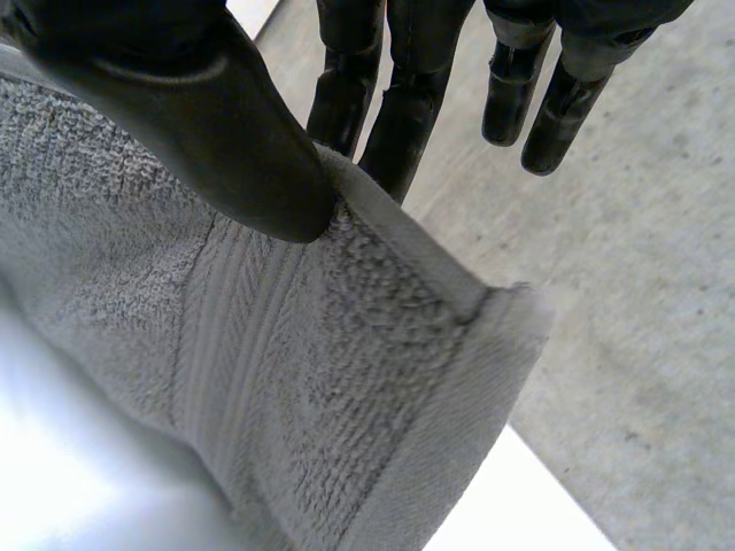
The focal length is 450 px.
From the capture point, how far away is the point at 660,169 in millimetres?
546

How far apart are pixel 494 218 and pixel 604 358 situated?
234 mm

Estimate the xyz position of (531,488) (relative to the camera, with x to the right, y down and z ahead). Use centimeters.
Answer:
(20.3, 26.3, 54.5)

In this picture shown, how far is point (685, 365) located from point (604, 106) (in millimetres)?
337

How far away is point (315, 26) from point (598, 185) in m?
0.624

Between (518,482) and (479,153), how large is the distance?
45.2cm

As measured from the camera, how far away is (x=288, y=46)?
918 millimetres

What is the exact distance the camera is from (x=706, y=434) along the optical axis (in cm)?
49.7

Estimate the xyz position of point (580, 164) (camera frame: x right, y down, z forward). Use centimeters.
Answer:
(28.7, -14.2, 59.5)

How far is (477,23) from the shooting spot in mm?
697

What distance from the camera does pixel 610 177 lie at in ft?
1.887

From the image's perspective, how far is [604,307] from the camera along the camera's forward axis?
563mm

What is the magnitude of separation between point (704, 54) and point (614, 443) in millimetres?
478

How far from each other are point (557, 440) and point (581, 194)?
1.050ft

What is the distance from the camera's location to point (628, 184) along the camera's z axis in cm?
56.3

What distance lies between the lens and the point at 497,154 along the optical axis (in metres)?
0.657

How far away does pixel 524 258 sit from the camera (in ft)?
2.039

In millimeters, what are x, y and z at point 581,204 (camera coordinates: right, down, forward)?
(286, -88, 590)
